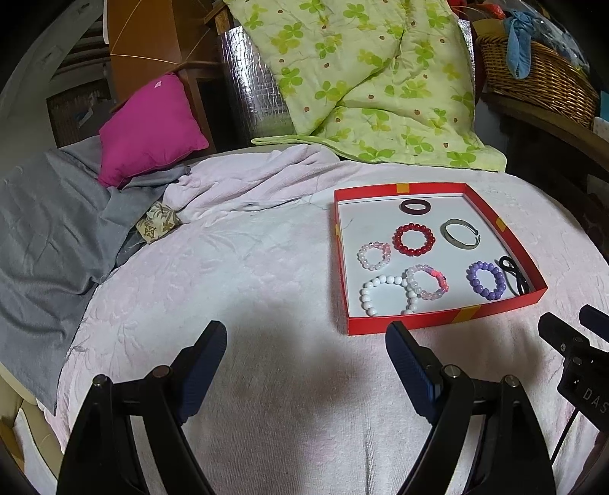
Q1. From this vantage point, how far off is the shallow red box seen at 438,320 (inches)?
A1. Somewhere near 8 inches.

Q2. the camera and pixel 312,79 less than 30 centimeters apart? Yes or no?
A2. No.

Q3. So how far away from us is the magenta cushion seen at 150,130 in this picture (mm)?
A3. 511 millimeters, roughly.

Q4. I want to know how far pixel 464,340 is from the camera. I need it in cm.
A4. The depth is 19 centimeters.

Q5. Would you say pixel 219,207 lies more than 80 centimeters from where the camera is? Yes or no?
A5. No.

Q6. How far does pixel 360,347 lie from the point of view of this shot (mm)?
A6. I'd say 214 millimeters.

